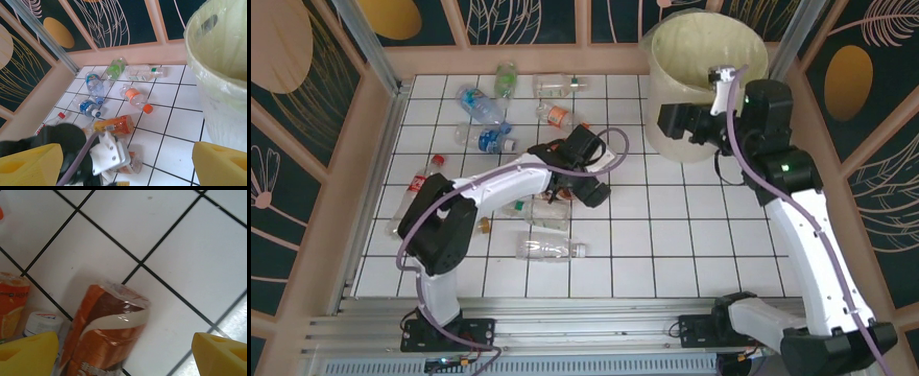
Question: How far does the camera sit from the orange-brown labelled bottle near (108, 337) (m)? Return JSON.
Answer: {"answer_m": 0.108}

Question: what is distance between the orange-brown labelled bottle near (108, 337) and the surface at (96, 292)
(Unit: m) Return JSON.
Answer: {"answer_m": 0.033}

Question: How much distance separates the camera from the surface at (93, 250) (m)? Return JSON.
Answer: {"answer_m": 0.175}

